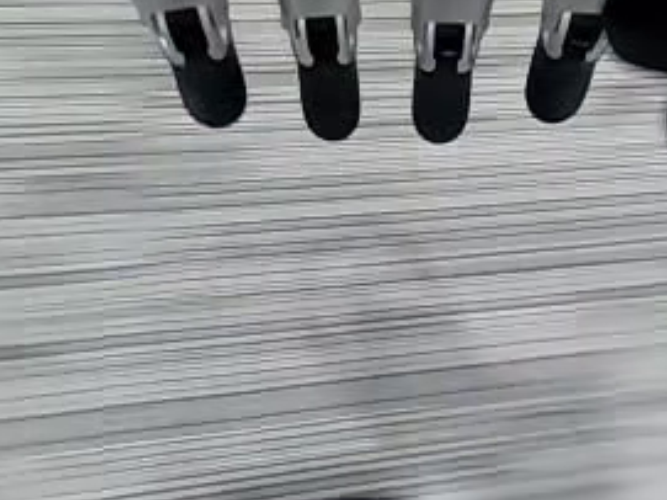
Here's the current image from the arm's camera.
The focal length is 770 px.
i need the depth for the spot at pixel (567, 429)
In m, please. Tell me briefly.
Looks like 0.618m.

i need the depth for the spot at pixel (77, 336)
In m, please. Tell me briefly.
Looks like 0.594m.

i need the depth for the spot at pixel (414, 493)
In m, please. Tell me briefly.
Looks like 0.592m.

i need the depth for the spot at pixel (335, 474)
In m, please. Tell me briefly.
Looks like 0.590m.

i need the depth for the spot at pixel (382, 309)
In m, please. Tell me briefly.
Looks like 0.621m.

i need the depth for the spot at pixel (456, 3)
In m, please. Tell me briefly.
Looks like 0.144m.

